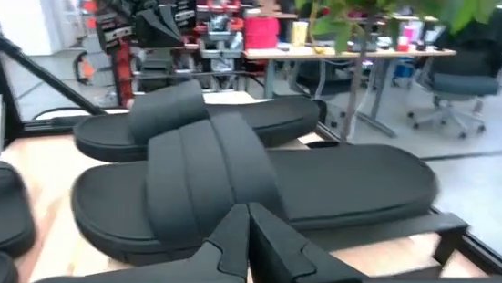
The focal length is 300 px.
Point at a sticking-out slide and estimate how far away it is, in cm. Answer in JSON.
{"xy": [113, 136], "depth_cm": 27.7}
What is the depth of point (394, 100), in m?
3.473
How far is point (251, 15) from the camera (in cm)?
213.5
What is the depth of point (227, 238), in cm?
7.5
